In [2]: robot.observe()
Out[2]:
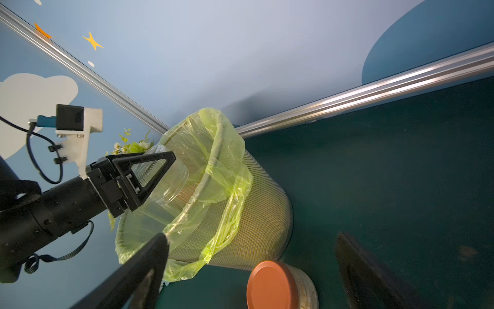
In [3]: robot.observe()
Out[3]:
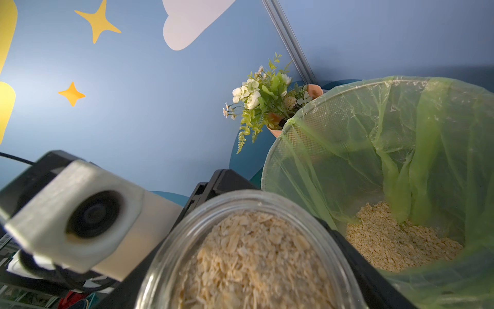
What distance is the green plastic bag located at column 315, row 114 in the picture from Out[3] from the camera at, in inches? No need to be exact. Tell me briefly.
Somewhere near 13 in.
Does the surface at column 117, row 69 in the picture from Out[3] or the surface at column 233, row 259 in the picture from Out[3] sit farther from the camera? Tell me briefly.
The surface at column 117, row 69 in the picture from Out[3] lies farther out.
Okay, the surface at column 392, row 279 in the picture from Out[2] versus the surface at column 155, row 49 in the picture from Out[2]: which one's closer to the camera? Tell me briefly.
The surface at column 392, row 279 in the picture from Out[2], I think.
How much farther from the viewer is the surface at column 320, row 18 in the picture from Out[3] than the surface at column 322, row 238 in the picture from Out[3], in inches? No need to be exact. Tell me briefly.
Roughly 17 in.
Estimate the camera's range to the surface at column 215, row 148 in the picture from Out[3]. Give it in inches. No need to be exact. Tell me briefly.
I'd say 28 in.
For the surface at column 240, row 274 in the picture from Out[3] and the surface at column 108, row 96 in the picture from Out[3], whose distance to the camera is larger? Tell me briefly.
The more distant is the surface at column 108, row 96 in the picture from Out[3].
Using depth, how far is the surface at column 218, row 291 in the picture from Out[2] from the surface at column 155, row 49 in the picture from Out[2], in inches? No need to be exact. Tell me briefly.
About 25 in apart.
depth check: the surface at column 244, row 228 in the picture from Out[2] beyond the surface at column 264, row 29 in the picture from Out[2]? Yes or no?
No.
